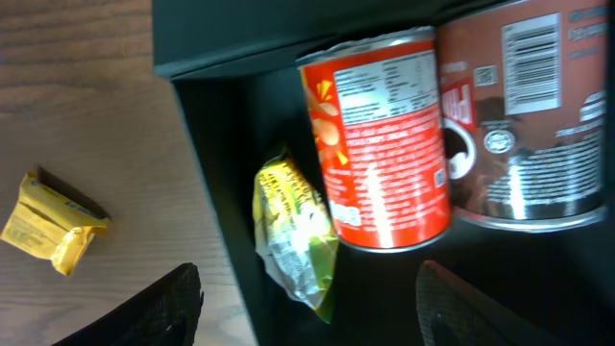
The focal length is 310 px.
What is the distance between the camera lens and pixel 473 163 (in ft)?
0.49

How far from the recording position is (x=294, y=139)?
0.711 ft

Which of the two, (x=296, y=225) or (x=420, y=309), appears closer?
(x=420, y=309)

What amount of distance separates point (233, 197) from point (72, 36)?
0.17 meters

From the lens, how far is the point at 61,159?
253mm

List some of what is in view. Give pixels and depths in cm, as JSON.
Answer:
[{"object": "red cylindrical tin can", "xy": [385, 139], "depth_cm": 14.0}, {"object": "crinkled yellow-green foil packet", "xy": [295, 235], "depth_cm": 19.1}, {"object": "barcode label", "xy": [524, 106], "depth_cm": 12.9}]

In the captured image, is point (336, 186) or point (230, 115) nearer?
point (336, 186)

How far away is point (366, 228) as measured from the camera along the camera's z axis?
0.515 feet

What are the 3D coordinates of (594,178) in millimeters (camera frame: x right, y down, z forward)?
(128, 3, 136)

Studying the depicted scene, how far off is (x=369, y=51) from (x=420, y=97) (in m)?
0.03

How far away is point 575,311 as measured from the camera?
7.01 inches

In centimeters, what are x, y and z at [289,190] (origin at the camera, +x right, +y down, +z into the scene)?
(-0.9, 1.1, 18.1)

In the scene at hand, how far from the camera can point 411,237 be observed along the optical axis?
0.15 m

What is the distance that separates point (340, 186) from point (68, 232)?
8.84 inches

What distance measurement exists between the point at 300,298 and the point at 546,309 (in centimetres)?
14.8

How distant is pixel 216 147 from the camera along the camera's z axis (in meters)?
0.17

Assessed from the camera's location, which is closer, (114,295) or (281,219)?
(281,219)

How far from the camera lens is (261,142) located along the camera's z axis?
220mm
